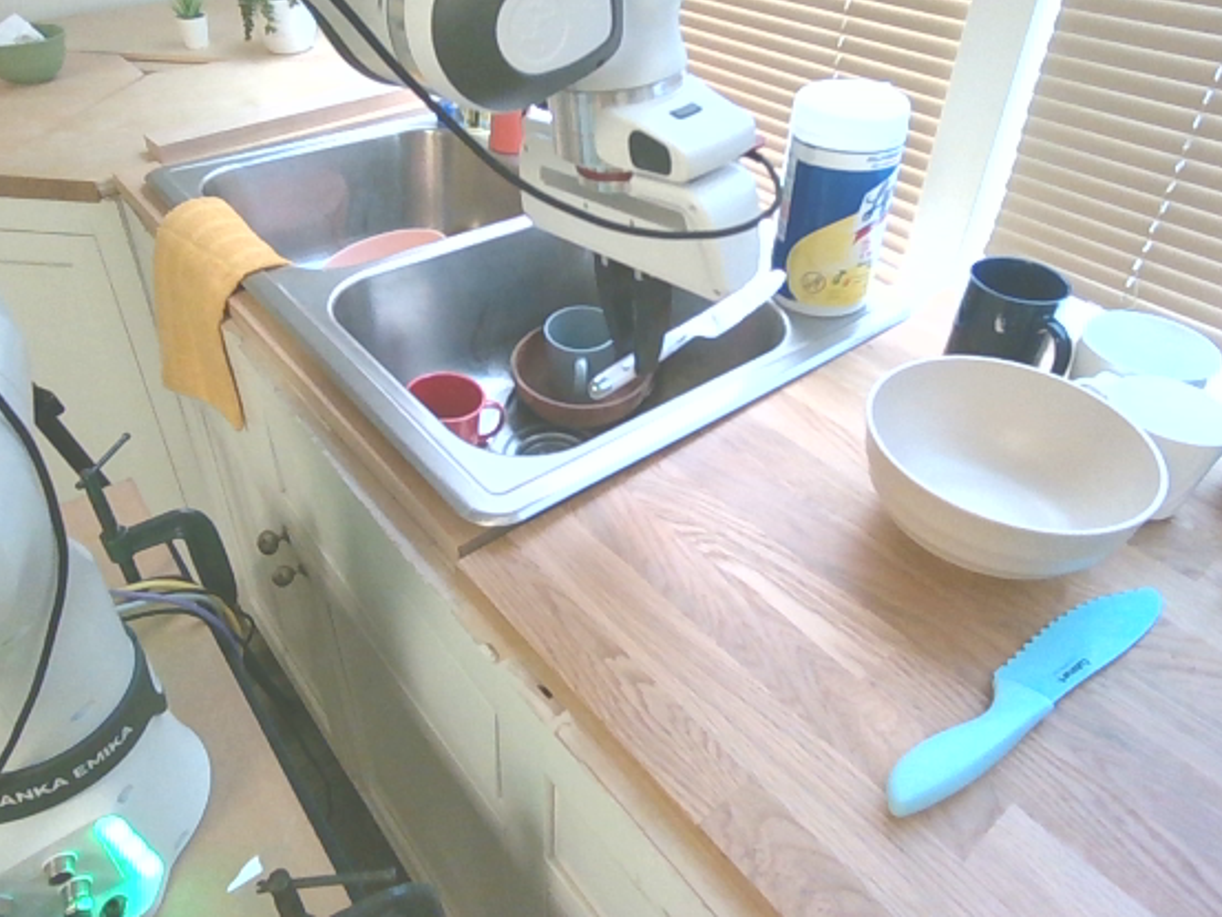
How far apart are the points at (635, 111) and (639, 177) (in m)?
0.039
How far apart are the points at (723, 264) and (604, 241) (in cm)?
10.9
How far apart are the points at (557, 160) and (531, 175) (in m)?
0.039
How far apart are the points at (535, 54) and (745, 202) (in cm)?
15.1
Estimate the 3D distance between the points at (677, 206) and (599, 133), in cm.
6.3
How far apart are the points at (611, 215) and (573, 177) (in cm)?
4.2
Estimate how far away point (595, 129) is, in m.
0.508
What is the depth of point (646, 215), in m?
0.543
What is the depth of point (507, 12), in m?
0.412
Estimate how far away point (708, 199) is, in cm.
48.7
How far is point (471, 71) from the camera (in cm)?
42.6
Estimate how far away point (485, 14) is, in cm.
40.9
